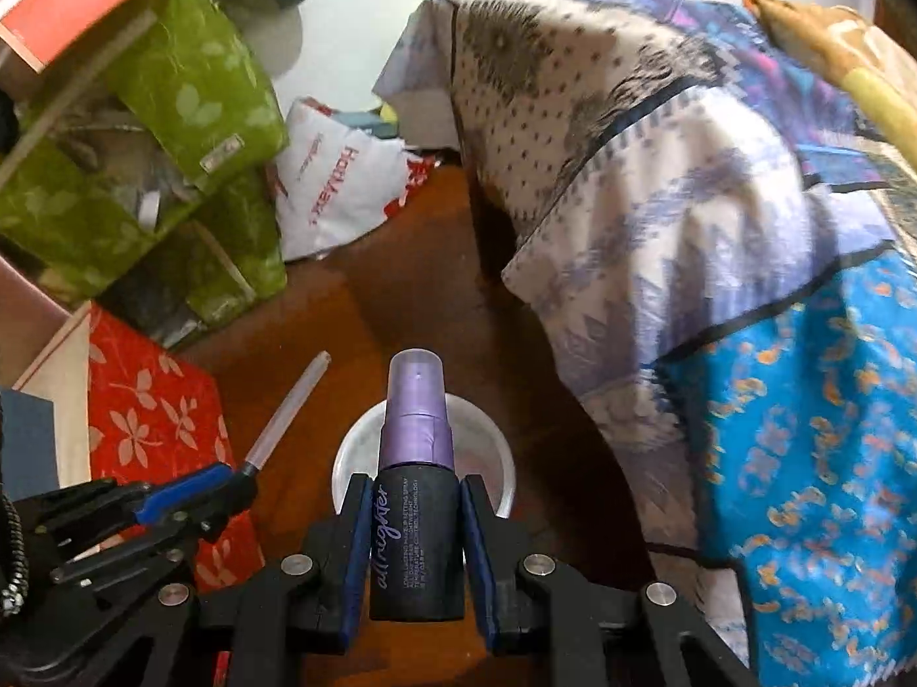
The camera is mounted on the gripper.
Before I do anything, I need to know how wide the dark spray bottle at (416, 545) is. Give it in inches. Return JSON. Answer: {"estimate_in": 0.9}
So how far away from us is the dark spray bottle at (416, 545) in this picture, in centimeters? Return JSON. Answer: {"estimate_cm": 10.0}
